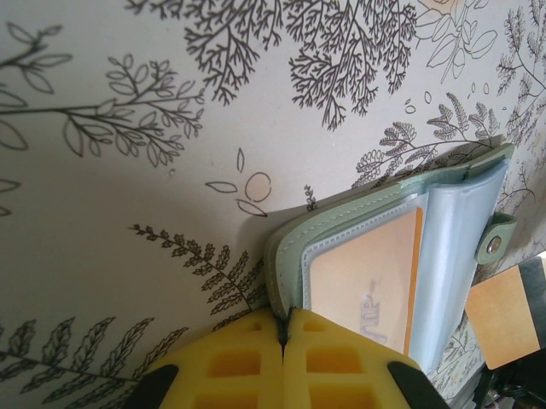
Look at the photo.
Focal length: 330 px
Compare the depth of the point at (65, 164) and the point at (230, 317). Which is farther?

The point at (230, 317).

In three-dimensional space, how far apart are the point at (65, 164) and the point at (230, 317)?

53 millimetres.

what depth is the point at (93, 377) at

65 millimetres.

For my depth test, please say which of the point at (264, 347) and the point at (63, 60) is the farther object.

The point at (264, 347).

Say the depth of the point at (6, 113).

44 millimetres.

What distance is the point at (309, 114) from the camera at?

79 millimetres.

